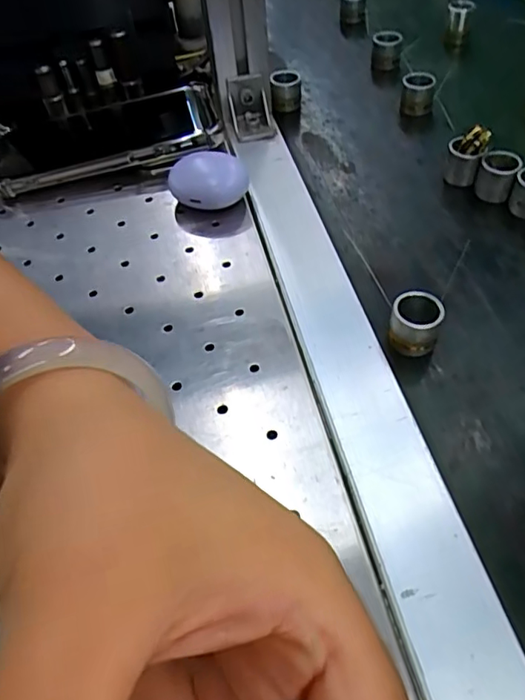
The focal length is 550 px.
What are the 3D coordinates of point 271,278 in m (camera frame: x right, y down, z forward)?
(0.005, -0.042, 0.318)

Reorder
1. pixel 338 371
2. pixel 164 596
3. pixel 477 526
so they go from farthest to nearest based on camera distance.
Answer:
pixel 338 371 → pixel 477 526 → pixel 164 596

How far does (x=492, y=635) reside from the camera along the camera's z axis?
0.195 meters

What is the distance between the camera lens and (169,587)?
10.9 centimetres

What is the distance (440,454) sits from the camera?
0.243m

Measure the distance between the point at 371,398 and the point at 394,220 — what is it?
0.139 m

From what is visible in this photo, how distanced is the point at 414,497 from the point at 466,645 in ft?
0.185

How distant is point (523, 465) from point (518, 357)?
0.064 meters

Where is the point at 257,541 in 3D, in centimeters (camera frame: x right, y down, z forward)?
(-0.1, 4.1, 11.8)

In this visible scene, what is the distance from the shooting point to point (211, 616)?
0.110 metres

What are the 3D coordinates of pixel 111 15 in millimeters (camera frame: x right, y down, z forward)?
(-131, -291, 475)

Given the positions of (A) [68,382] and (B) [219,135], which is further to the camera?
(B) [219,135]

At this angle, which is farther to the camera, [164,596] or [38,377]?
[38,377]

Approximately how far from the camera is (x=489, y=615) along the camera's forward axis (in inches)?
7.86

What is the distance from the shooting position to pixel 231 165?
0.360 metres

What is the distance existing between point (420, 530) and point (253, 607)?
128 millimetres

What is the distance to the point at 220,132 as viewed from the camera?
0.391 meters

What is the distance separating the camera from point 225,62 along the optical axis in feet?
1.287

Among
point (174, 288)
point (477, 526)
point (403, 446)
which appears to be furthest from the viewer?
point (174, 288)

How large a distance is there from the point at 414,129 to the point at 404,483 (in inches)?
11.89

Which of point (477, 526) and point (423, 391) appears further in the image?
point (423, 391)

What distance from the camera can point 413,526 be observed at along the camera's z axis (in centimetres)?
22.1

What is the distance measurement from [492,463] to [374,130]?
0.277m
